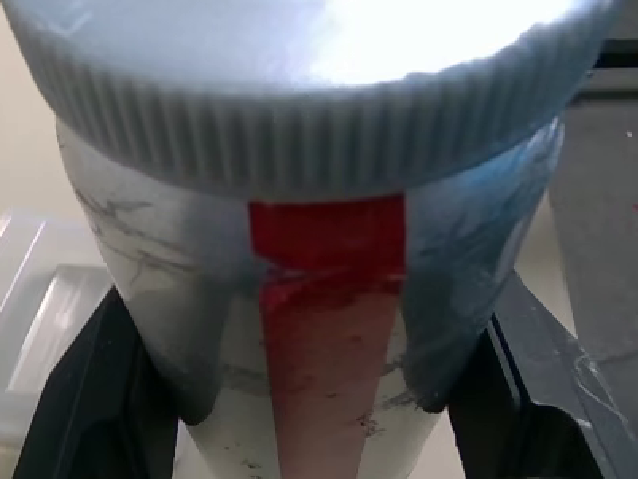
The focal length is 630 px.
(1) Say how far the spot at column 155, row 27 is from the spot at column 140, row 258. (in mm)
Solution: 25 millimetres
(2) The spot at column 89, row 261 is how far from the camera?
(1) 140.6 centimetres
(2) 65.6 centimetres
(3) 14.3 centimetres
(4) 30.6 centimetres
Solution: 4
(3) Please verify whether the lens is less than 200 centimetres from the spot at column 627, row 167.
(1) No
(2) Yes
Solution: 2
